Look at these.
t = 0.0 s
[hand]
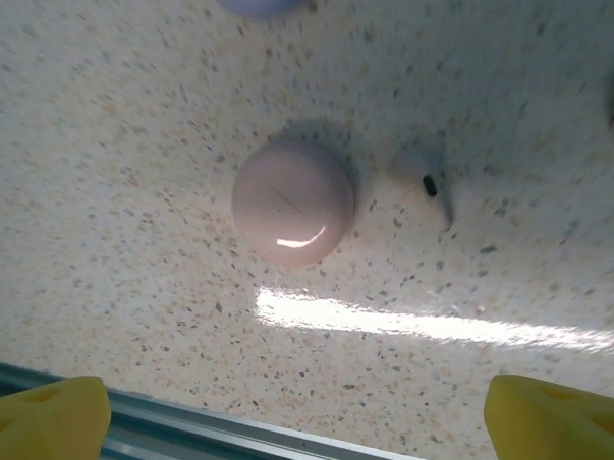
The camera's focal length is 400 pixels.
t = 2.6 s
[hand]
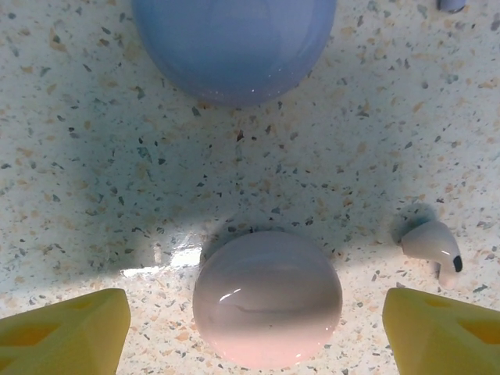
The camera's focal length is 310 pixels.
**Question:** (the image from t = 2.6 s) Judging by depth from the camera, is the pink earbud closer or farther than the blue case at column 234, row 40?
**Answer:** farther

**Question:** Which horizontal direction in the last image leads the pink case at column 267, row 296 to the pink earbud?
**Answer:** right

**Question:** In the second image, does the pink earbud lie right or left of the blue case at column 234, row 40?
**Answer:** right

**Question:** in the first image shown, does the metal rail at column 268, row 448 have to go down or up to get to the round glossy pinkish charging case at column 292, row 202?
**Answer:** up

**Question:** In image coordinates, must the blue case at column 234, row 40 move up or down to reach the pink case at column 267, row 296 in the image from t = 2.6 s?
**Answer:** down

